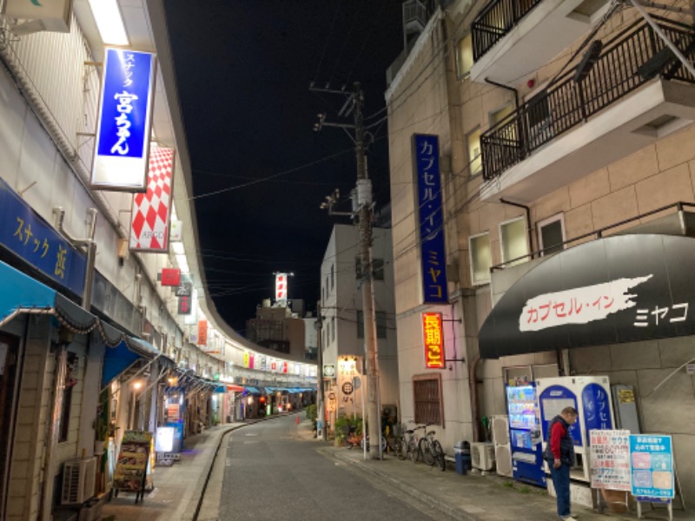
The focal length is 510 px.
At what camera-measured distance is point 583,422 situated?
33.0 feet

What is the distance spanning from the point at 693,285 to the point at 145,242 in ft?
39.0

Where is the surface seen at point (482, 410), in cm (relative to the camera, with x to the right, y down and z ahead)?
(408, 453, 1549)

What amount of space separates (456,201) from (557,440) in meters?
9.61

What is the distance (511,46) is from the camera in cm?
1305

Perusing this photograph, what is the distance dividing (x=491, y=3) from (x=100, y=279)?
1225 centimetres

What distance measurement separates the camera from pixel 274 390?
2537 inches

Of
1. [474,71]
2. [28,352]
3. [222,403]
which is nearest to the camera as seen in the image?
[28,352]

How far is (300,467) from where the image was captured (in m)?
18.3

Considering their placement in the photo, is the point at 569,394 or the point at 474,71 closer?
the point at 569,394

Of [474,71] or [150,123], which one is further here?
[474,71]

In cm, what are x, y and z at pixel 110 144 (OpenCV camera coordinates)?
(-417, -204, 902)

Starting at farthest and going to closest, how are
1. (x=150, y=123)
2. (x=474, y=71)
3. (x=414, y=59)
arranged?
(x=414, y=59) → (x=474, y=71) → (x=150, y=123)

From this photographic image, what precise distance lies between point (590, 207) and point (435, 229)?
5.79 metres

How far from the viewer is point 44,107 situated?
7.79 m

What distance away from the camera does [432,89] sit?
62.4ft

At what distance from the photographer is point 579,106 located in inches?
447

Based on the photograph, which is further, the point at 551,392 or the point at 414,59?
the point at 414,59

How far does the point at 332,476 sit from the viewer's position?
1623 cm

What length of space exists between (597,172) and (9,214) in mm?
11442

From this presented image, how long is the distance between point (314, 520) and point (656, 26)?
1062 cm

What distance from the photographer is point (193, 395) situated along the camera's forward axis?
3344 cm

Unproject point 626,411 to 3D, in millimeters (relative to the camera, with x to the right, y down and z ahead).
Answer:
(5572, 3007, 10227)
